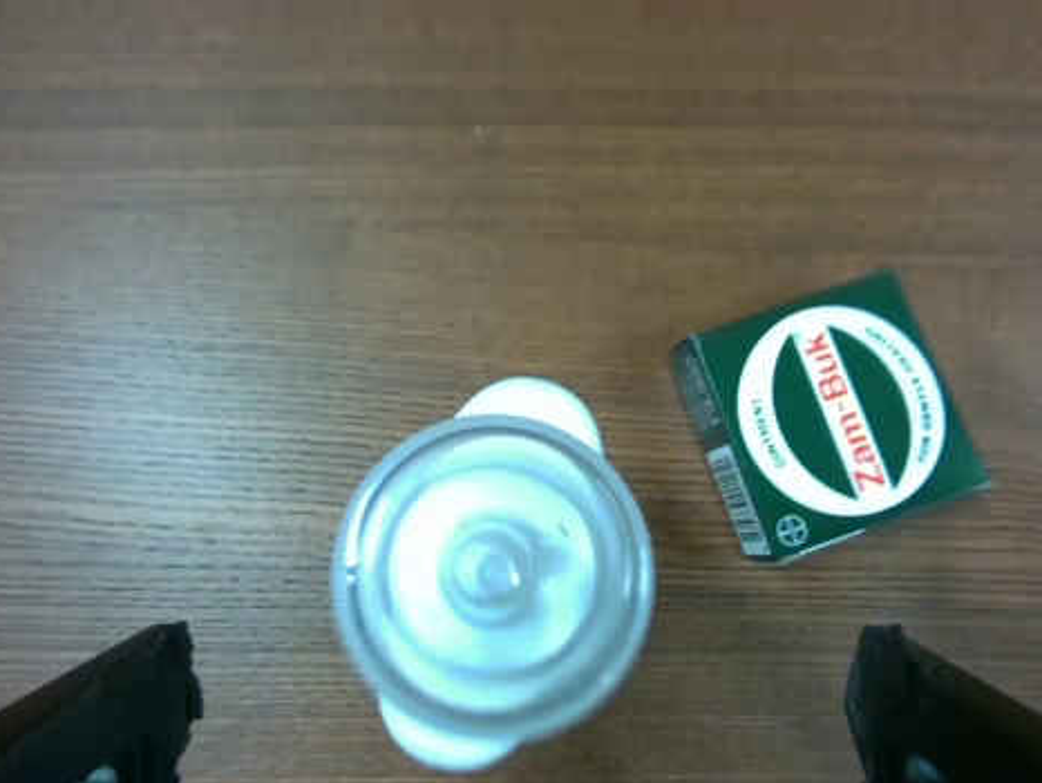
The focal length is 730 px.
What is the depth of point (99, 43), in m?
0.23
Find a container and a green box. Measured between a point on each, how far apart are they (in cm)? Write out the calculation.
Container: at (463, 658), depth ~ 9.9 cm
Green box: at (835, 439), depth ~ 18.9 cm
Gap across the image ~ 9.2 cm
Depth gap = 18.9 - 9.9 = 9.0 cm
Distance = sqrt(gap across the image**2 + depth gap**2) = sqrt(9.2**2 + 9.0**2) = 12.9 cm
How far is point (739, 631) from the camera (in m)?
0.20
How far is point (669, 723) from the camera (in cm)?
19.7
